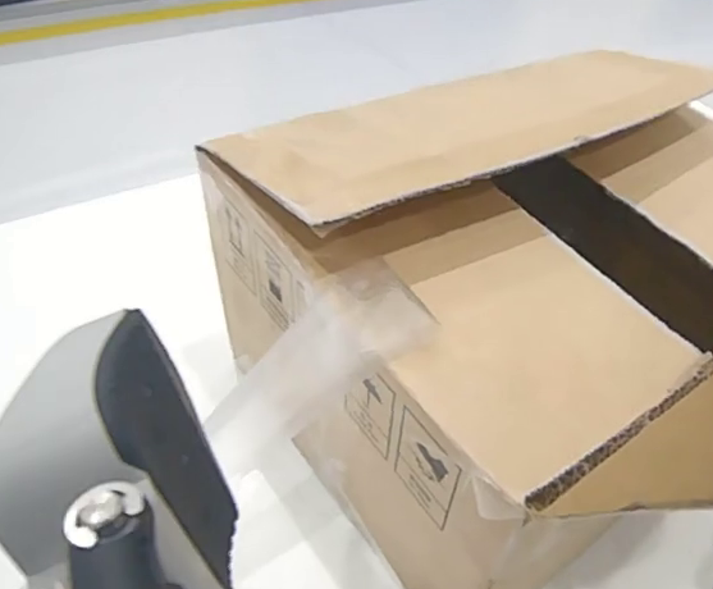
[request] quick check: the spot at pixel x=529, y=290 or the spot at pixel x=611, y=391 closer to cam?
[reply] the spot at pixel x=611, y=391
[request] Distance of the spot at pixel x=97, y=21 from the lens?
[reply] 220.8 cm
[request] Is the spot at pixel x=51, y=410 less than 13 cm from the camera? Write 1 for yes and 0 for no.
[reply] 1
[request] Along the viewing direction, how far away is the spot at pixel x=94, y=192?
[reply] 158.4 cm
[request] So how far away from us is the spot at pixel x=442, y=343 in this picture?
[reply] 23.4 cm
[request] How far apart are the spot at pixel x=9, y=324 and the spot at pixel x=94, y=192 in real space, point to point?
[reply] 123.5 cm
[request] Can you tell how far the spot at pixel x=9, y=324 is from the camera?
[reply] 44.4 cm
